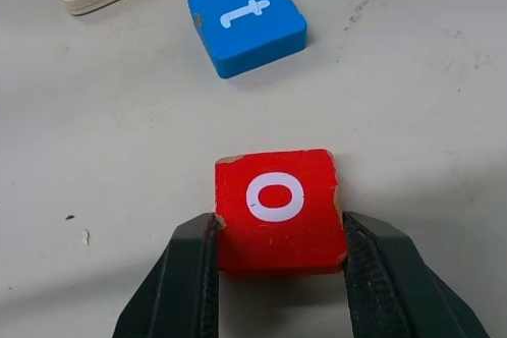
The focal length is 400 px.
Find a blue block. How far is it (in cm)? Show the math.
Location: (248, 22)
Opposite edges: (201, 39), (294, 5)
Span in the image = √((294 - 201)² + (39 - 5)²) = 99 px
Physical span ≈ 3.0 cm
Depth = focal length · physical span / span in the image = 400 · 3.0 / 99 = 12.1 cm
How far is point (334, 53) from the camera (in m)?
0.123
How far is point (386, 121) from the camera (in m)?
0.112
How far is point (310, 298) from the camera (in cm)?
9.6
